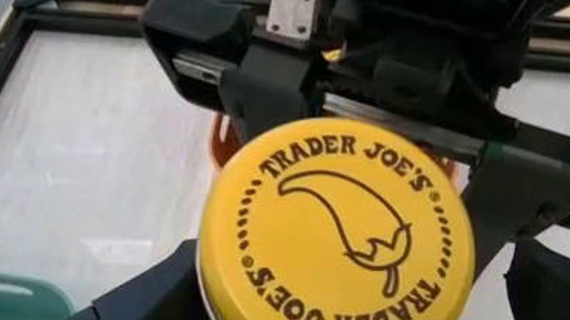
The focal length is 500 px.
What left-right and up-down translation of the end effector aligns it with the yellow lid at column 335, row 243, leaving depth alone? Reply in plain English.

The sideways and vertical offset from the gripper's axis to the yellow lid at column 335, row 243 is 0.007 meters left and 0.017 meters up.

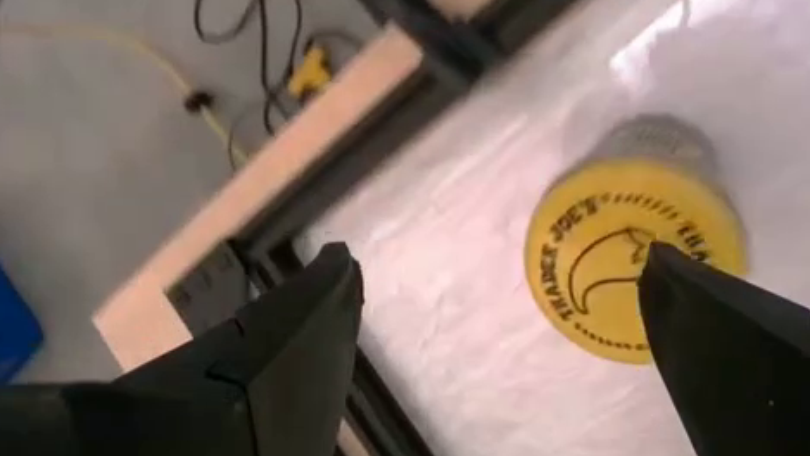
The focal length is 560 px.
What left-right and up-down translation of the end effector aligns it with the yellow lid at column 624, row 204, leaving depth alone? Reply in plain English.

The sideways and vertical offset from the gripper's axis to the yellow lid at column 624, row 204 is 0.028 meters right and 0.009 meters up.

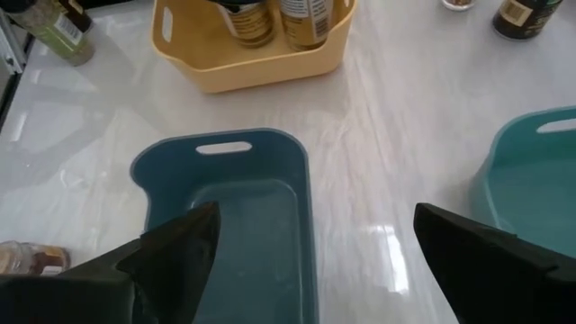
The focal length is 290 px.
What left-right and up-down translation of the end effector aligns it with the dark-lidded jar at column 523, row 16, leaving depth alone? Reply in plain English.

The sideways and vertical offset from the gripper's axis to the dark-lidded jar at column 523, row 16 is 0.227 meters right and 0.093 meters up.

